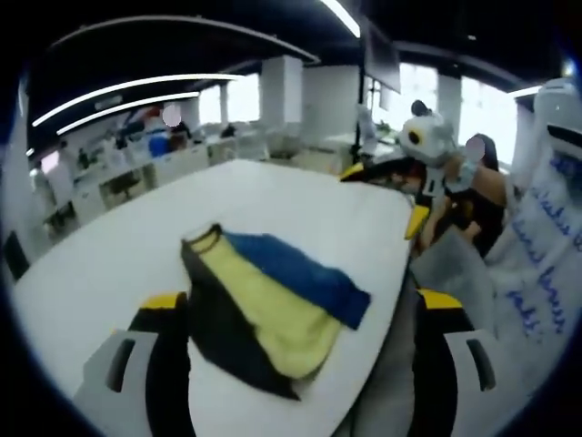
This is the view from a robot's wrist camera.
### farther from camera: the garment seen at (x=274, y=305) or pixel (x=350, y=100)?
Farther: pixel (x=350, y=100)

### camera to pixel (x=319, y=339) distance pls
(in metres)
0.27 meters from the camera.

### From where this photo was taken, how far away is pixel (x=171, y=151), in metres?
Close to 1.97 meters.

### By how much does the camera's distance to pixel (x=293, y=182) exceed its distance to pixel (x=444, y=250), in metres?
Estimated 0.59 meters.

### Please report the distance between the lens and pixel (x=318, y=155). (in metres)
Maybe 4.76 meters.

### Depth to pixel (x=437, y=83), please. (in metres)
Approximately 2.72 meters.

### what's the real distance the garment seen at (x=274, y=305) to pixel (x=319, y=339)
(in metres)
Straight line: 0.11 meters.

